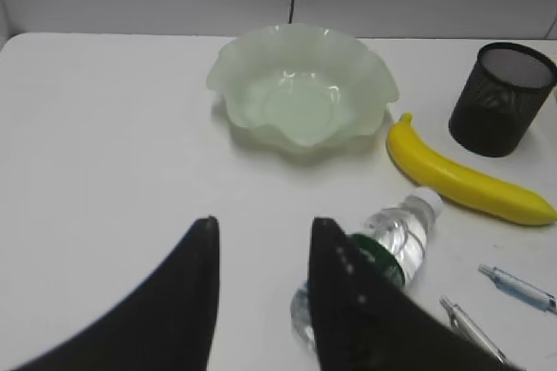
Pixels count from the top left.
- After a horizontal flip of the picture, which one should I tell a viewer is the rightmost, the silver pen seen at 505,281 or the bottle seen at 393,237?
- the bottle
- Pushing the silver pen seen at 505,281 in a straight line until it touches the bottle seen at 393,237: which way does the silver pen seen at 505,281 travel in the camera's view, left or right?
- left
